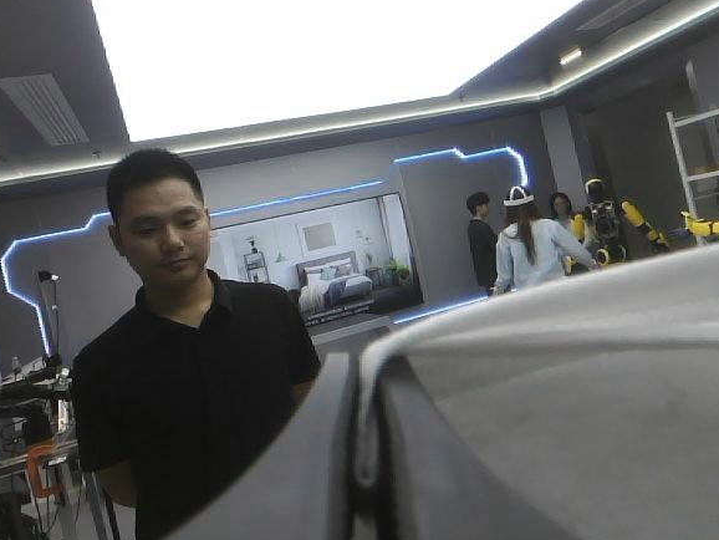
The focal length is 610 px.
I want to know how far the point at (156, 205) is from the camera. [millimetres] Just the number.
1093
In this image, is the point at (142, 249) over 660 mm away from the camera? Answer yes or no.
Yes
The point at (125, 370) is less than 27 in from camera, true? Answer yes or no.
No
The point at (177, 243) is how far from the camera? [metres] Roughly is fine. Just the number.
1.10
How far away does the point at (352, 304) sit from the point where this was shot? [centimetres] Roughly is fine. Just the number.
548
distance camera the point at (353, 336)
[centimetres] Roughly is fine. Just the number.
545
